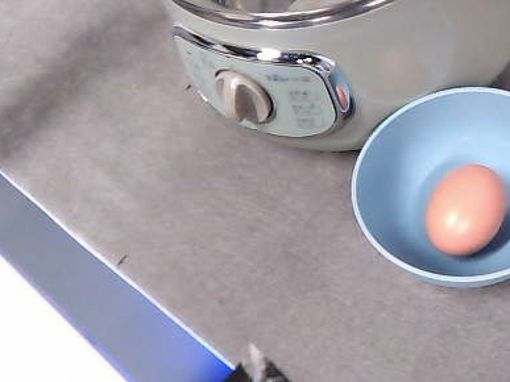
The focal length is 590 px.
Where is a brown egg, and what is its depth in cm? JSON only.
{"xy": [467, 208], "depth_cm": 33.6}
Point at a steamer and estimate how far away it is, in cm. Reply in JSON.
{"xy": [378, 66], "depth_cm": 32.5}
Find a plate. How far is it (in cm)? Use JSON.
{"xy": [392, 171], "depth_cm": 37.4}
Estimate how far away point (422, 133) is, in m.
0.368
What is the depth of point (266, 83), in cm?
33.7
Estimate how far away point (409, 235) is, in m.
0.373
